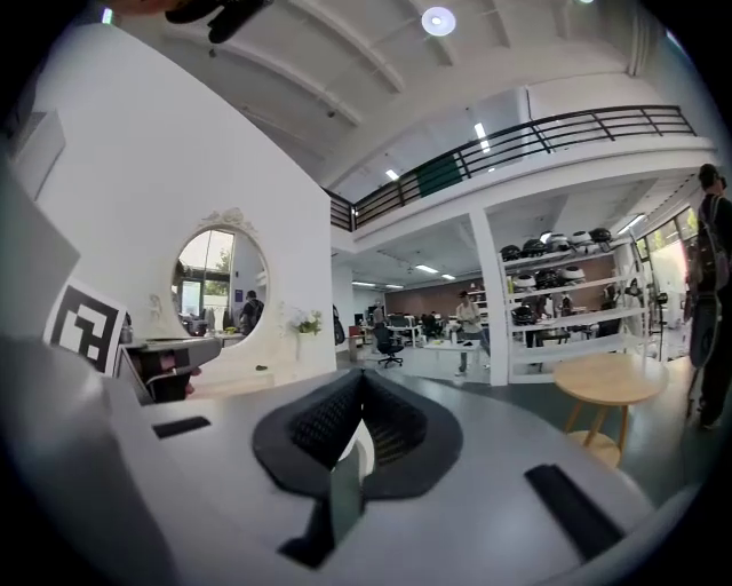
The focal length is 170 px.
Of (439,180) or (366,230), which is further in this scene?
(366,230)

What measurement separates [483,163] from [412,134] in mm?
2125

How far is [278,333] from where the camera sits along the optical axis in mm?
834

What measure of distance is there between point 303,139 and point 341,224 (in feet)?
9.29

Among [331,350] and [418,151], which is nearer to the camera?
[331,350]

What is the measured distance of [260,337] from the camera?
75.2cm

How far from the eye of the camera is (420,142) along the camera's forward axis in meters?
3.39

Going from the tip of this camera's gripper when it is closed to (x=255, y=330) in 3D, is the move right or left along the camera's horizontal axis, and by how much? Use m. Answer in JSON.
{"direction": "left", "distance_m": 0.528}

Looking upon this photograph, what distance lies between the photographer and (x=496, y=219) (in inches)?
93.00

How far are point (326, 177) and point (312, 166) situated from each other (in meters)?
0.72

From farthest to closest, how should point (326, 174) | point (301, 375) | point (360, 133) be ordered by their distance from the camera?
point (326, 174) → point (360, 133) → point (301, 375)

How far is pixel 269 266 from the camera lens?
2.766 feet

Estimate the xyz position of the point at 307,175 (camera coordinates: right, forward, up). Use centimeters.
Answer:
(-45.8, 117.1, 87.5)

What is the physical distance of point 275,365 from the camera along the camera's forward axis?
0.76m

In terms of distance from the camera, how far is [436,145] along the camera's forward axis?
3.40m

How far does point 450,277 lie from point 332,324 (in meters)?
5.03

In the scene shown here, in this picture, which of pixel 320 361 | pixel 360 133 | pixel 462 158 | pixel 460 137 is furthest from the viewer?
pixel 360 133

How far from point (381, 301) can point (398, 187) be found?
3.93 meters

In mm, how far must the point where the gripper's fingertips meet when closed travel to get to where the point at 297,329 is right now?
874

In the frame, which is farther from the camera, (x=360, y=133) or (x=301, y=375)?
(x=360, y=133)

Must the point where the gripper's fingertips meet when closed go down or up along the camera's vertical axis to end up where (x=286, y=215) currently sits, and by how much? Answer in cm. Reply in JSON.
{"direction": "up", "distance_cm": 50.4}

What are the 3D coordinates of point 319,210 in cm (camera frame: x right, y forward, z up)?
(-34.9, 122.1, 59.0)

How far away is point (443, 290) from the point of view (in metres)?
5.51

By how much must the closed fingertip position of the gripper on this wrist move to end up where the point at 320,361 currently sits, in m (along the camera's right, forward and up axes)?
(-0.275, 0.910, -0.406)

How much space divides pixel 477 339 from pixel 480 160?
9.689 feet

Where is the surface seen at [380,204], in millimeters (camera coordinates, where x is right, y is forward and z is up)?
(296, 3323, 1710)

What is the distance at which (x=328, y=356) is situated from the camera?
1.08 metres
